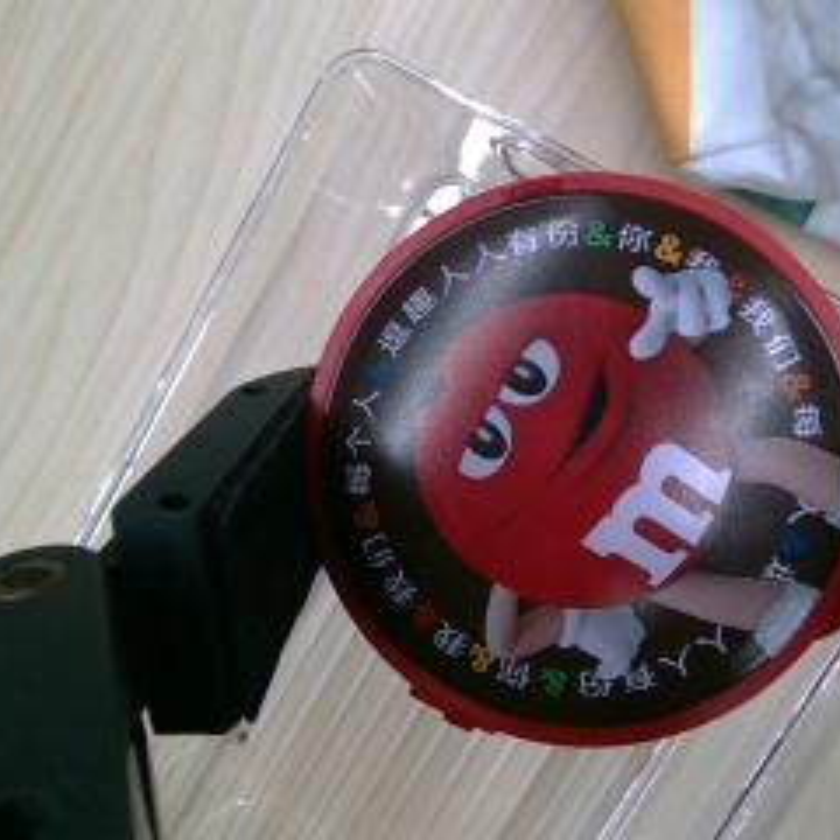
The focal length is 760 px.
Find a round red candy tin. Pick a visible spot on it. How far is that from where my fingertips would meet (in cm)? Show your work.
Where the fingertips would meet: at (600, 433), depth ≈ 11.2 cm
Round red candy tin: at (596, 442), depth ≈ 7.6 cm
Ahead = object depth - fingertip depth = 7.6 - 11.2 = -3.6 cm
Right of the fingertips ≈ -0.3 cm
Down from the fingertips ≈ 0.0 cm
Distance = sqrt(ahead^2 + right^2 + down^2) = sqrt((-3.6)^2 + (-0.3)^2 + 0.0^2) = 3.6 cm
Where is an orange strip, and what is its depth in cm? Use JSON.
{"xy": [670, 68], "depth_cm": 18.4}
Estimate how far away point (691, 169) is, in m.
0.189
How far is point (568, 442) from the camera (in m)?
0.076
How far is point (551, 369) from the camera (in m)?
0.076
